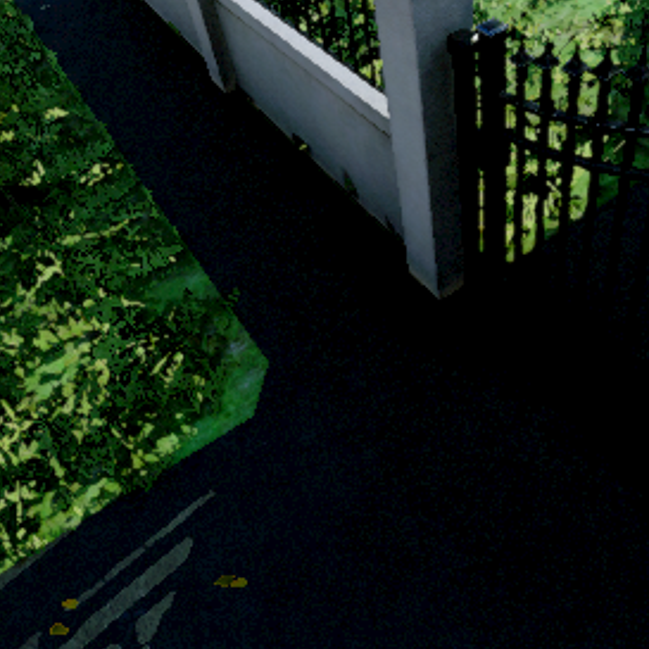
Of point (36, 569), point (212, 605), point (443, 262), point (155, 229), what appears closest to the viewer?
point (212, 605)

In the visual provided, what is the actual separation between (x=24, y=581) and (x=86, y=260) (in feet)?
8.39

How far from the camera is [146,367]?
520cm

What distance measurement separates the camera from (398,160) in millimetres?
4545

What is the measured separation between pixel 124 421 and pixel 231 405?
73 centimetres

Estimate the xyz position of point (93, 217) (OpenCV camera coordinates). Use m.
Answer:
(-1.99, -0.93, 6.37)

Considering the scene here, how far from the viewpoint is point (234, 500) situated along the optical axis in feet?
14.6

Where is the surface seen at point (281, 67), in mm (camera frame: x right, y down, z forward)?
(-347, -2031, 5849)

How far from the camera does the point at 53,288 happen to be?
591 centimetres

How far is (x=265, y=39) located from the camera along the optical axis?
585cm

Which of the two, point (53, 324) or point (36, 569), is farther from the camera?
point (53, 324)

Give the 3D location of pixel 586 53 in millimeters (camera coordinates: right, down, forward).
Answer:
(2192, -2309, 6443)

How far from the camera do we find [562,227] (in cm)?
378

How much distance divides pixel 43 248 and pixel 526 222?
382cm

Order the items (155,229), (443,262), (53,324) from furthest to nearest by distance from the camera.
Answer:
(155,229) > (53,324) > (443,262)

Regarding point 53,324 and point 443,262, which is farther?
point 53,324

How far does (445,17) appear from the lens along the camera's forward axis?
367cm

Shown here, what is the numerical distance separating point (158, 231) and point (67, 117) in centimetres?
230

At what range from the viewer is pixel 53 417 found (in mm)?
5111

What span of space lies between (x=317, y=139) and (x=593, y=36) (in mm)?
2644

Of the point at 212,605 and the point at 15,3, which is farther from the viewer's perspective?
the point at 15,3

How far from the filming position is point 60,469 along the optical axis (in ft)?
15.8

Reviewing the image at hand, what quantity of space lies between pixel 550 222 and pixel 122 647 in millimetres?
3802
